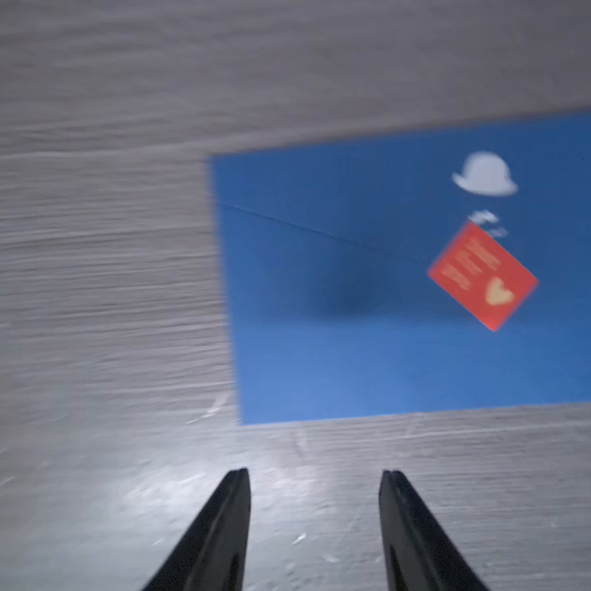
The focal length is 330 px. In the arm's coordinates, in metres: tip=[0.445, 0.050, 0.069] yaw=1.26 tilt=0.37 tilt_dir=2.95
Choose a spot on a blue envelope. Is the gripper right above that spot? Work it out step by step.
Blue envelope: at (326, 357)
Spot straight below the gripper: (332, 407)
Offset right in the picture ~ -0.003 m
Offset up in the picture ~ 0.021 m
Picture right, in the arm's axes = (cos(yaw), sin(yaw)) = (cos(1.26), sin(1.26)) = (0.306, 0.952)
Picture up, in the arm's axes = (-sin(yaw), cos(yaw)) = (-0.952, 0.306)
Move = offset right * picture right + offset up * picture up = -0.003 * (0.306, 0.952) + 0.021 * (-0.952, 0.306) = (-0.021, 0.004) m
Target = tip + move = (0.445, 0.050) + (-0.021, 0.004) = (0.424, 0.054) m
Distance to move = sqrt((-0.021)**2 + 0.004**2) = 0.021 m
Lined up (within 0.02 m)? 0.021 >= 0.02, so no
